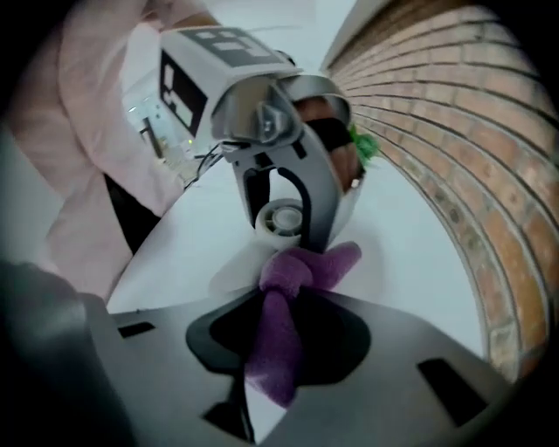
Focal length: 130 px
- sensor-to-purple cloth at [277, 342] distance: 0.05 m.
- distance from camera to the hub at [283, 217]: 0.15 m.
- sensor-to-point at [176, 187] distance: 0.26 m.
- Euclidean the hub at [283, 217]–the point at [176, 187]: 0.28 m.
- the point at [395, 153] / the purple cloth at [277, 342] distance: 0.60 m.
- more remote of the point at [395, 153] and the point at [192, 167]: The point at [192, 167].
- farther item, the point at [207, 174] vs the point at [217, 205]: The point at [207, 174].
